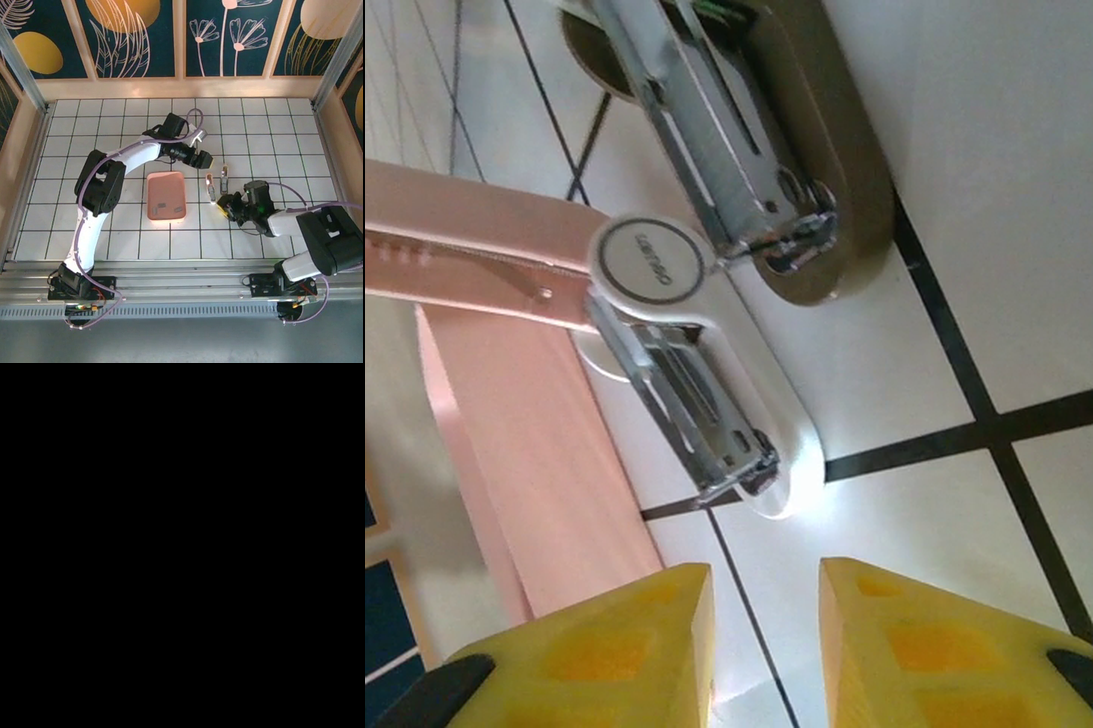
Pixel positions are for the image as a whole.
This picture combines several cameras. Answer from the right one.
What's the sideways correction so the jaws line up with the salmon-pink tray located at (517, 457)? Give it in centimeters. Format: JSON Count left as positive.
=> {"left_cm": 7.8}
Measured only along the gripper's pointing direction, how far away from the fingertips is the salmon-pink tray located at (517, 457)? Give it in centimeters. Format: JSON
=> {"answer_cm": 9.3}
